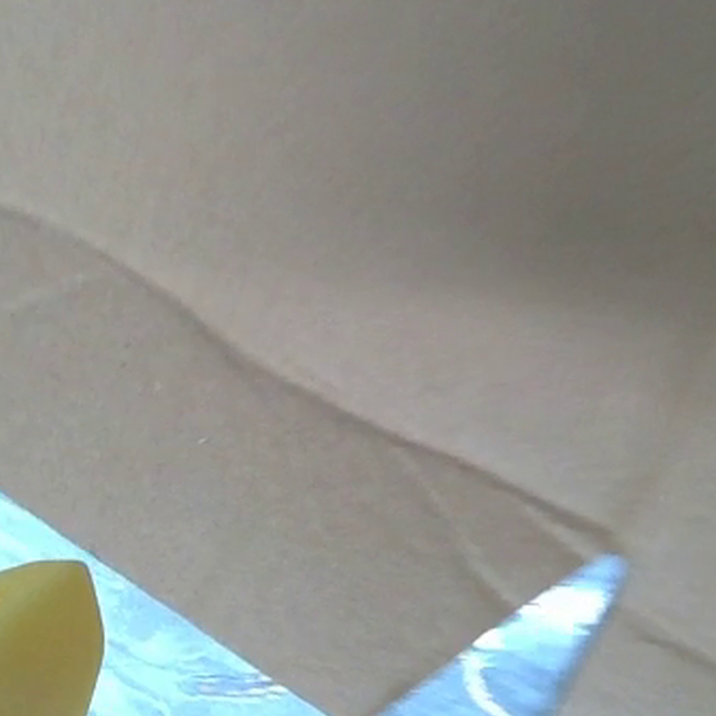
How far are the fingers' ends from the cardboard near 484,86?
1. 79mm 2. 120mm

1. 79mm

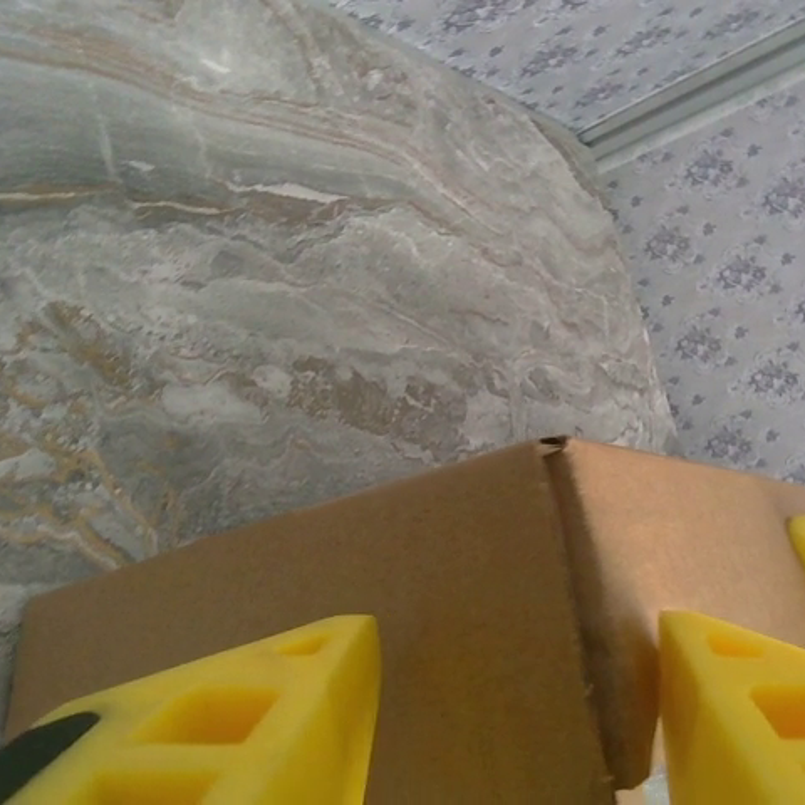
How far are the fingers' ends from the paper box near 462,587?

11mm

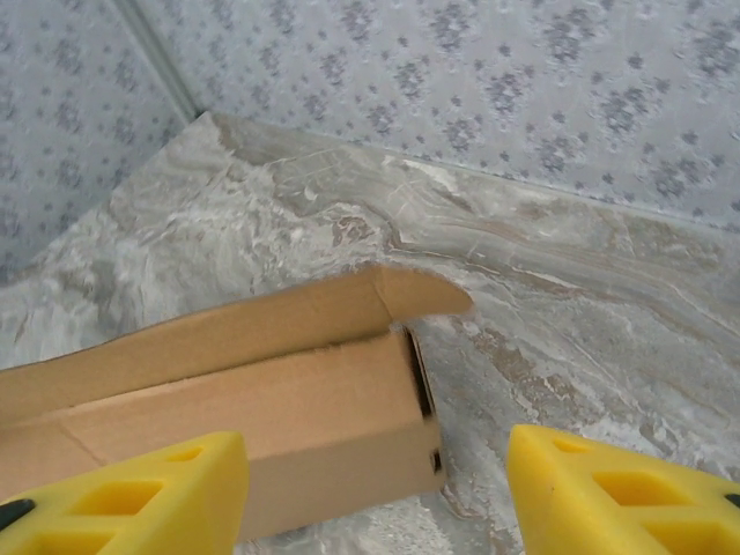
How far are the fingers' ends from the box near 290,417?
1. 133mm 2. 63mm 3. 282mm

1. 133mm

